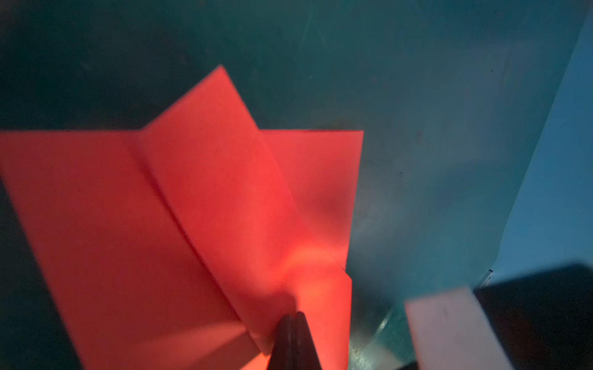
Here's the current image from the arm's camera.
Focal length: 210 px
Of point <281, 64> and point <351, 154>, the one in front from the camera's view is point <281, 64>.
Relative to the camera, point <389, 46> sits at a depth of 8.6 centimetres.
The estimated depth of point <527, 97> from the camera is 24.3 centimetres.
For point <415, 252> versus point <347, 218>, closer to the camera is point <347, 218>.
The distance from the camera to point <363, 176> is 10.0 centimetres.
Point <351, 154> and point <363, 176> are 1.5 centimetres apart.
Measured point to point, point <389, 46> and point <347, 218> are 7.2 centimetres apart.
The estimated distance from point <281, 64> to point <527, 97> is 33.9 centimetres.
